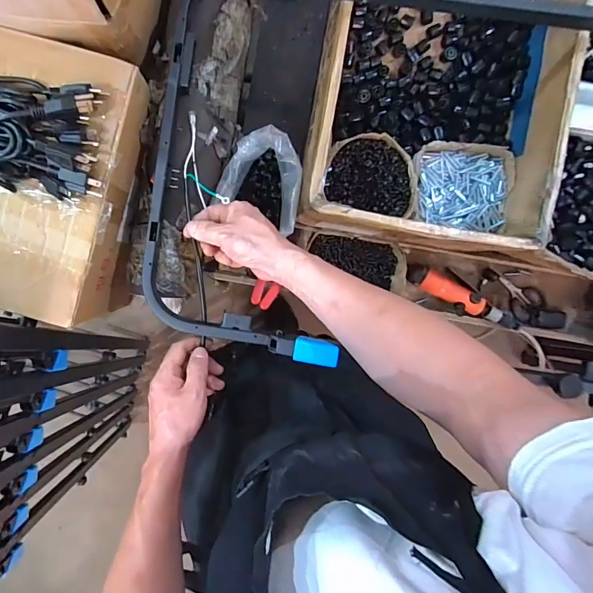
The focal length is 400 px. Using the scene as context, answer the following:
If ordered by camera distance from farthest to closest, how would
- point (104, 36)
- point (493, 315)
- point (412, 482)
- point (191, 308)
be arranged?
point (191, 308) > point (493, 315) > point (104, 36) > point (412, 482)

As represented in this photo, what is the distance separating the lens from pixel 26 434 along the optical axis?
54.5 cm

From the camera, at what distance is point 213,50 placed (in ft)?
1.700

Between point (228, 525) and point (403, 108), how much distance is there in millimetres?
703

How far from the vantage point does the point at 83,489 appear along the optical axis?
57.46 inches

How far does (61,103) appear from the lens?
1.304 feet

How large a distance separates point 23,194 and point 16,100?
0.113 meters

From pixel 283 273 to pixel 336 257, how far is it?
0.954 feet

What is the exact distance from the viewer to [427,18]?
0.745 m

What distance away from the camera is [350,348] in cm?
49.1

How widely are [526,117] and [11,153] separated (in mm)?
792

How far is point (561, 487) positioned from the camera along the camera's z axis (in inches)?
11.90

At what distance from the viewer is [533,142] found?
70.0 centimetres

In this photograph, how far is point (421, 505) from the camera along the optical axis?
0.336 meters

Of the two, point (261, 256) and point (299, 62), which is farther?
point (299, 62)

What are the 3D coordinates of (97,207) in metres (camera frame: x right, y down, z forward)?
(-0.249, -0.112, 0.457)

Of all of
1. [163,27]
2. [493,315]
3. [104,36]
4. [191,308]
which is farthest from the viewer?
[191,308]

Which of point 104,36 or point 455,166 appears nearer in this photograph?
point 104,36

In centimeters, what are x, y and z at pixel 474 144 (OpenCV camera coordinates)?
(28.9, -26.1, 72.5)

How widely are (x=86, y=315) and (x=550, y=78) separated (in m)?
0.789

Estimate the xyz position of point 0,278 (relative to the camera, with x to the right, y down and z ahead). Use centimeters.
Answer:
(-37.2, -2.3, 44.7)

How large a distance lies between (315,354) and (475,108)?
0.548 m
